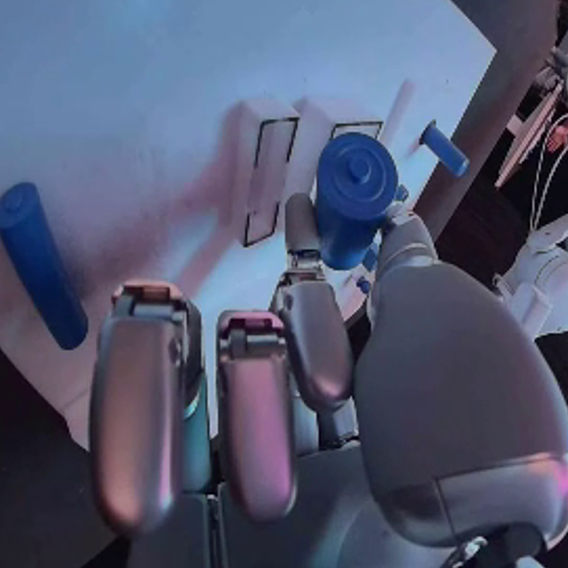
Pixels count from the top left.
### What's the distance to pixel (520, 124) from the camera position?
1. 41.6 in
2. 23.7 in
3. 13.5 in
1. 41.6 in

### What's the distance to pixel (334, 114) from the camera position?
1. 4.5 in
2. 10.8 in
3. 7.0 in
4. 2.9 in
1. 4.5 in

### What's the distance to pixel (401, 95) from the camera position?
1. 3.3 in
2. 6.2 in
2. 6.2 in

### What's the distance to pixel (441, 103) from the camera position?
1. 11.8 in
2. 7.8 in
2. 7.8 in

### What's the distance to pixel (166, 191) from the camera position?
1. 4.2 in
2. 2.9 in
1. 4.2 in

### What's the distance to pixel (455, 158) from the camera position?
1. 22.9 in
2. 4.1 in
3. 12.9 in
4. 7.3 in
4. 7.3 in

